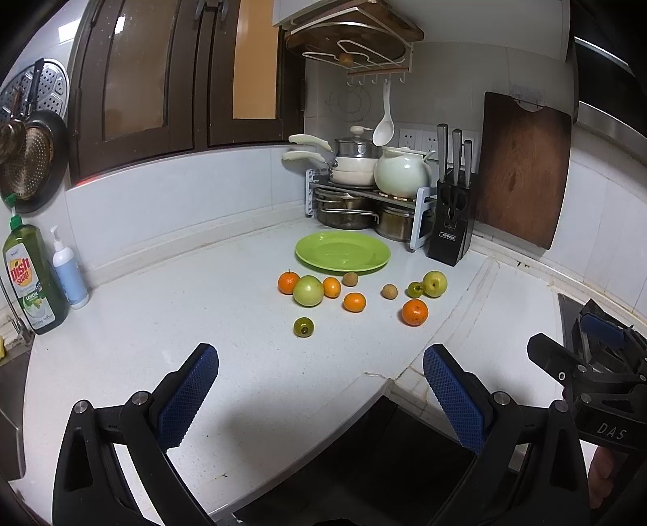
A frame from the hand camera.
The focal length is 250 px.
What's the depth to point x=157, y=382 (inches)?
I'd say 9.9 inches.

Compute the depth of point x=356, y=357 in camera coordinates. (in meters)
Estimated at 0.315 meters.

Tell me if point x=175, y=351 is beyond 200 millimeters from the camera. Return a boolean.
true

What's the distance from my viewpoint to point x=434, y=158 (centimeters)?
It's roughly 64.4 centimeters from the lens.

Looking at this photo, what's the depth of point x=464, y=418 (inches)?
Looks like 2.6 inches.

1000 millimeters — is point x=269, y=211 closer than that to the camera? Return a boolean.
true

